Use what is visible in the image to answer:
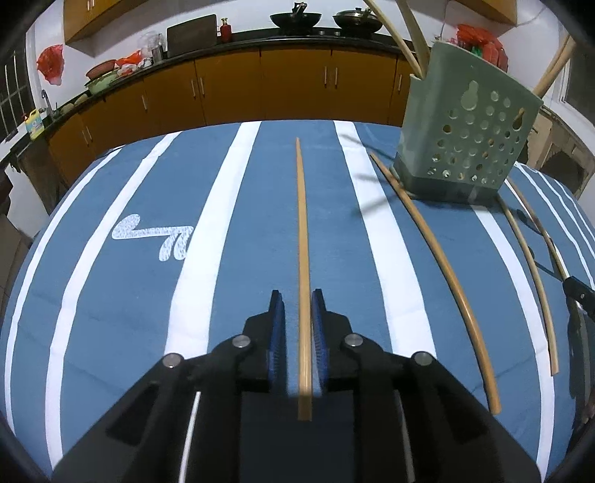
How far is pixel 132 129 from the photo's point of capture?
1137 millimetres

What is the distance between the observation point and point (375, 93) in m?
1.056

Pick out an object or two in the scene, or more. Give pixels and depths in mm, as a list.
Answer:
- green perforated utensil holder (465, 144): 139 mm
- wooden chopstick (302, 237): 159 mm

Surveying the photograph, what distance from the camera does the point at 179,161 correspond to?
0.235 metres

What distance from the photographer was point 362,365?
6.4 cm

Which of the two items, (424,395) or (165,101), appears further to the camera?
(165,101)

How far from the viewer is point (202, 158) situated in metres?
0.235

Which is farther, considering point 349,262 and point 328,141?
point 328,141

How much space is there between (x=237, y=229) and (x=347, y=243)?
7.9cm

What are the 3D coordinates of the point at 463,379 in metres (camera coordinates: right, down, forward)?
(0.099, 0.081, 0.090)

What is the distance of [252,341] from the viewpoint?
78 mm

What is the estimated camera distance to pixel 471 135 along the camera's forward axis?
130 millimetres

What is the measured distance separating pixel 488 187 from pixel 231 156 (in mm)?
283

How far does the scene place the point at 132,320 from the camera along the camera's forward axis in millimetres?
116

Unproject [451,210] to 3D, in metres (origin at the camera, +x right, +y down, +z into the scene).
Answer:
(0.146, -0.030, 0.179)

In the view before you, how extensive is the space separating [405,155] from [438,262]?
0.337 ft

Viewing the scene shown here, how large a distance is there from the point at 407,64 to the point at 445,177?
1276 mm

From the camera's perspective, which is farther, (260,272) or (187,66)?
(187,66)
